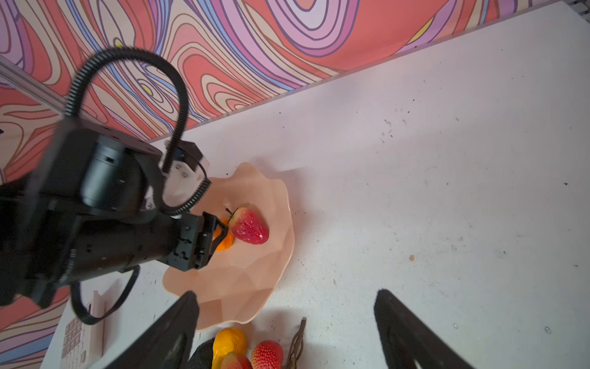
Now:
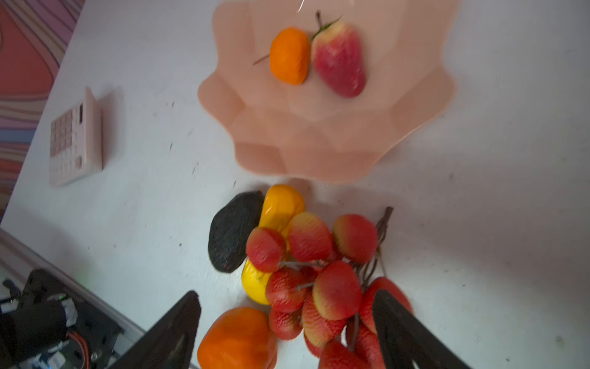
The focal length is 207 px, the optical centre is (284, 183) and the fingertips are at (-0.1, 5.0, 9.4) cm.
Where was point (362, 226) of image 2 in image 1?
[270, 353]
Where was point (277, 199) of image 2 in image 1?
[220, 343]
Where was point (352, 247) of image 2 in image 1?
out of view
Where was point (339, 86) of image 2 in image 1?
[252, 241]
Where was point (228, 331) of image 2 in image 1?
out of view
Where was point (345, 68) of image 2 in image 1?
[250, 231]
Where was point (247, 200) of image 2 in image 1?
[203, 350]
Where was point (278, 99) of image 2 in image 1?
[221, 260]
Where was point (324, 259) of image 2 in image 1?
out of view
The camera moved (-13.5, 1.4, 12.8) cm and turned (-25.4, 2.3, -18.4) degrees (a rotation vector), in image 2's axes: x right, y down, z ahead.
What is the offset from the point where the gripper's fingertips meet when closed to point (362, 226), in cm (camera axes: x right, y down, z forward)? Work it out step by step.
Same point in image 1: (270, 353)
Lens distortion: small
Without the rotation = (270, 353) rotated by (25.4, -2.3, 18.4) degrees = (235, 225)
Shift in x = 235 − 362 = -127 px
Pixels from centre = 235 − 284 = -49 px
Depth = (focal length × move right − pixels from centre × move ahead) ÷ shift = (207 × (-13.5) − (-49) × 12.8) ÷ (-127) = (-2794.5 − (-627.2)) ÷ (-127) = -2167.3 ÷ (-127) = 17.1 cm
Right of the camera ≈ 6.4 cm
Down from the camera ≈ 3.3 cm
Offset = (right, down, depth) − fingertips = (6.4, 3.3, 17.1) − (-0.1, 5.0, 9.4) = (6.5, -1.7, 7.7) cm
Between the fingers? no
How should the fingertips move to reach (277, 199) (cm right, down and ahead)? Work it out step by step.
Same point in image 1: (220, 343)
Lens distortion: small
Without the rotation = (220, 343) rotated by (25.4, -2.3, 18.4) degrees = (196, 207)
Shift in x = 196 − 277 = -81 px
Pixels from centre = 196 − 284 = -88 px
Depth = (focal length × move right − pixels from centre × move ahead) ÷ shift = (207 × (-13.5) − (-88) × 12.8) ÷ (-81) = (-2794.5 − (-1126.4)) ÷ (-81) = -1668.1 ÷ (-81) = 20.6 cm
Right of the camera ≈ -0.7 cm
Down from the camera ≈ 1.4 cm
Offset = (right, down, depth) − fingertips = (-0.7, 1.4, 20.6) − (-0.1, 5.0, 9.4) = (-0.6, -3.6, 11.2) cm
Between the fingers? no
